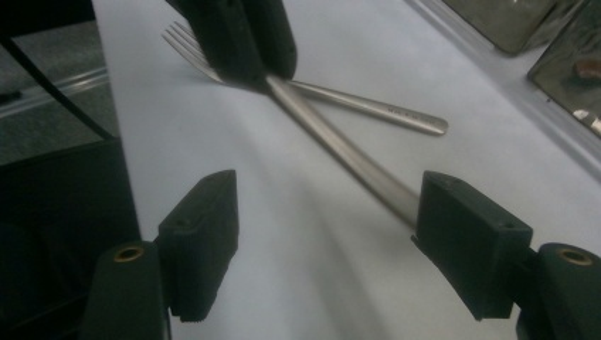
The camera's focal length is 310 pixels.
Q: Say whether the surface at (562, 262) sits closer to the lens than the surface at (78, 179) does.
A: yes
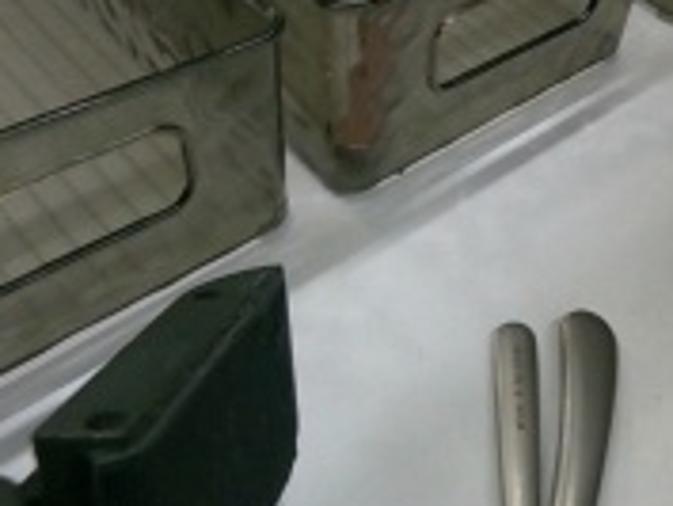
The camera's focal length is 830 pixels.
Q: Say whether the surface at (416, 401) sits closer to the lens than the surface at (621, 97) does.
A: yes
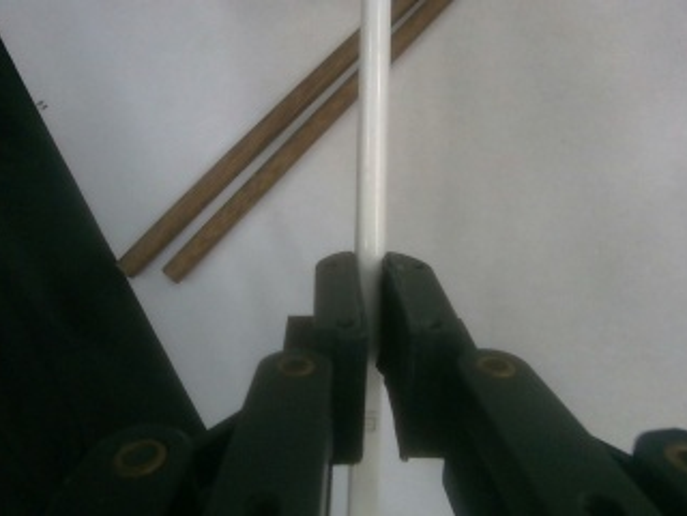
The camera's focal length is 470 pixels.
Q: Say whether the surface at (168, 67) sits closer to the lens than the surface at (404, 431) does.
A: no
